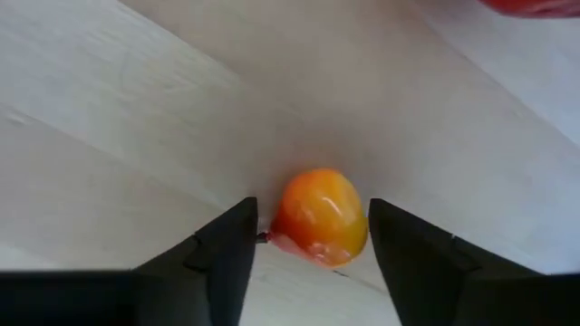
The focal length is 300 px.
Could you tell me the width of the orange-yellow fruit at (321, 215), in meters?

Just about 0.029 meters.

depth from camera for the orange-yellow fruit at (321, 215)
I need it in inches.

I'd say 3.5 inches.

